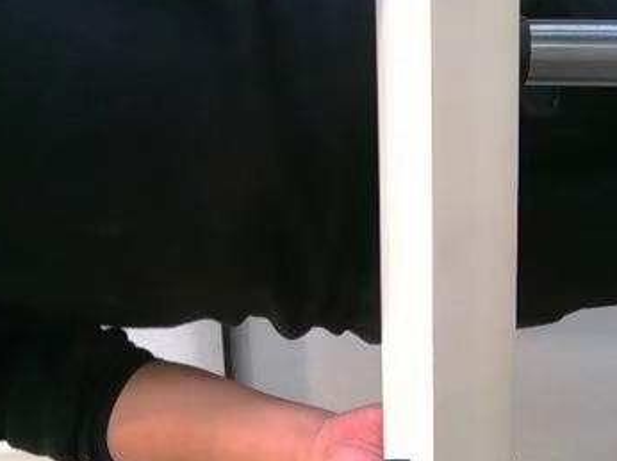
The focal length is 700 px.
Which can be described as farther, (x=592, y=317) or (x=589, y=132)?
(x=592, y=317)

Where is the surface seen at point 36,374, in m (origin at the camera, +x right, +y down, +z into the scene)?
(-0.223, 0.120, 0.599)

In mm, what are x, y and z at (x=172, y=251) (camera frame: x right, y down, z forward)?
(-108, 18, 584)

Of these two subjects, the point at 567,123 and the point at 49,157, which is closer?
the point at 49,157

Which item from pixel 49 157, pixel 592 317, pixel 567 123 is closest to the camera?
pixel 49 157

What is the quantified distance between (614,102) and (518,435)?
2.580ft

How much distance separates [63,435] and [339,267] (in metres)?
0.266

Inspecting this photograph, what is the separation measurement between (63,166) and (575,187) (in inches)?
17.00

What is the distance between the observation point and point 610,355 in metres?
1.207

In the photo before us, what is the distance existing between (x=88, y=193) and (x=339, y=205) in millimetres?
194

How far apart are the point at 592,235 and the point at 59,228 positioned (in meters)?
0.459

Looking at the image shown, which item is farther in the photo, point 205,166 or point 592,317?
point 592,317

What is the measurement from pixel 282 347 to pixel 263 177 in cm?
67.2

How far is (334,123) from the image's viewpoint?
58.1 centimetres

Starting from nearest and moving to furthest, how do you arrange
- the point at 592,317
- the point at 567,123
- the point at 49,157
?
the point at 49,157, the point at 567,123, the point at 592,317

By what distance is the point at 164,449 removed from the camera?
0.572 m

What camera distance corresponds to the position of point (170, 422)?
57.1 cm

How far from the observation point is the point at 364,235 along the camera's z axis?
1.982ft

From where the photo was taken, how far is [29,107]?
1.755ft

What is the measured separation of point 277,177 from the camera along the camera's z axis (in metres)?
0.579

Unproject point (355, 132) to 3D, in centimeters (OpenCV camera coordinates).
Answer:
(4.0, -7.9, 58.3)

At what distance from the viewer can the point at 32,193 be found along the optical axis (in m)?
0.545

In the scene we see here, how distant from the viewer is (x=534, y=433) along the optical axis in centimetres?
120.7
